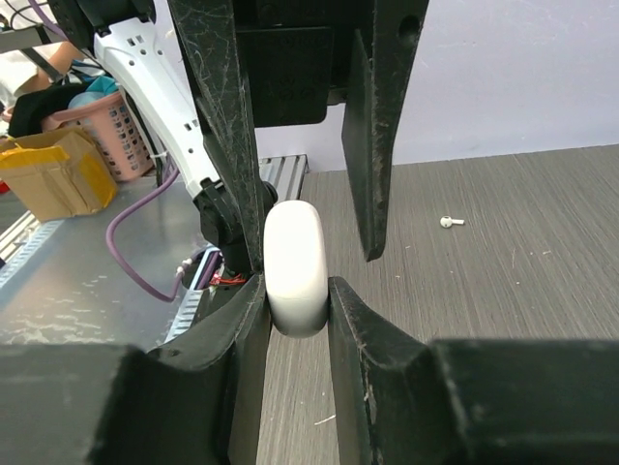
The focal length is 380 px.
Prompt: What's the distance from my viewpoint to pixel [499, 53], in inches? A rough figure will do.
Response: It's about 24 in away.

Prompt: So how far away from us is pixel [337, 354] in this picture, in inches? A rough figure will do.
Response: About 4 in from the camera.

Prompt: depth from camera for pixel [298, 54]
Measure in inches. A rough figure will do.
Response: The depth is 6 in.

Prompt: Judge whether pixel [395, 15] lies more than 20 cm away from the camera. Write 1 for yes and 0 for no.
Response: 0

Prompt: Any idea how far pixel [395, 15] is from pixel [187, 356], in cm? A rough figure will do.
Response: roughly 12 cm

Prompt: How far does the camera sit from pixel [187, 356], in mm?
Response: Estimated at 71 mm.

